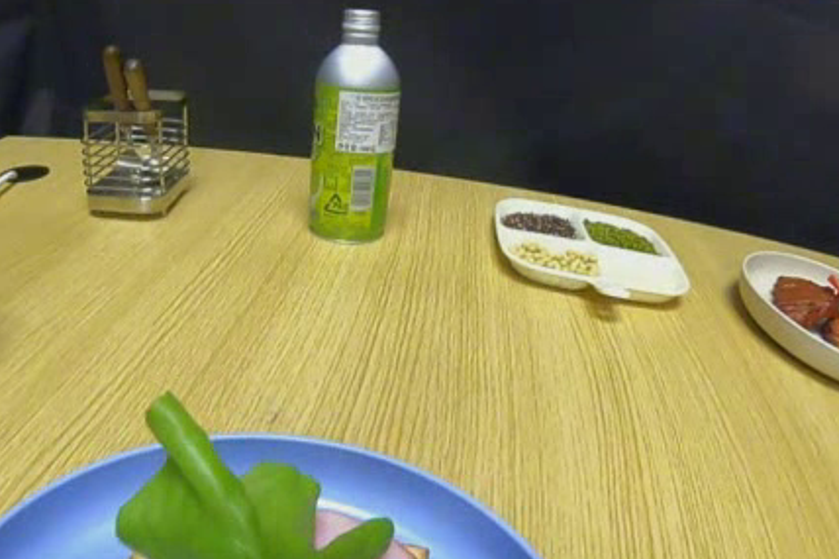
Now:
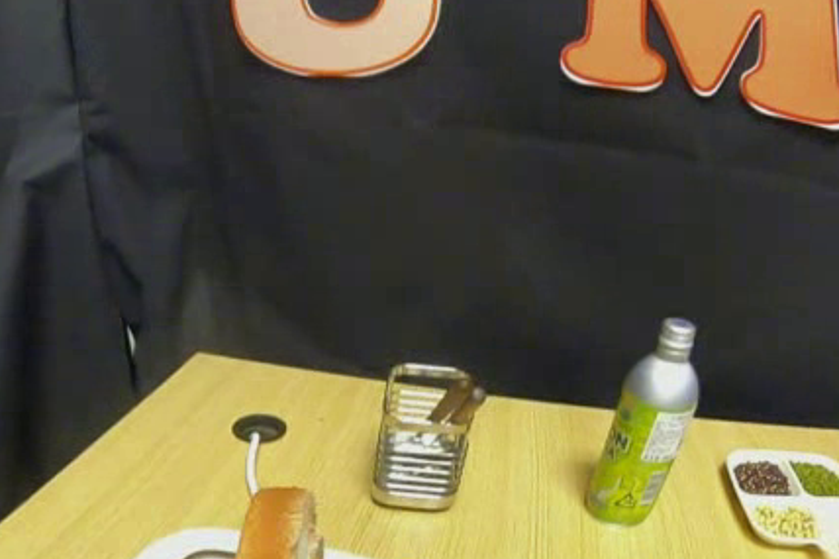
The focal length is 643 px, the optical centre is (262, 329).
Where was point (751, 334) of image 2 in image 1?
[556, 111]
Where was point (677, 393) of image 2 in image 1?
[368, 76]
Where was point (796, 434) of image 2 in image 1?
[608, 207]
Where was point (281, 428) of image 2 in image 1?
[42, 173]
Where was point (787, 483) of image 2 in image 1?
[571, 232]
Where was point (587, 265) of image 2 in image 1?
hidden
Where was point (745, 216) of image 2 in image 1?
out of view
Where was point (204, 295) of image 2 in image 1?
[45, 109]
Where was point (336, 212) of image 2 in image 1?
[138, 15]
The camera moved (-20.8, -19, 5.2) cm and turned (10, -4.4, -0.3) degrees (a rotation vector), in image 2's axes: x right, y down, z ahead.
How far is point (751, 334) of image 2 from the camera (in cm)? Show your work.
In image 1: (556, 111)
Lens distortion: too large to triangulate
Depth by eye ~ 62.7 cm
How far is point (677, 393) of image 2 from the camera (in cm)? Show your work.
In image 1: (368, 76)
Lens distortion: too large to triangulate
Depth by eye ~ 41.7 cm
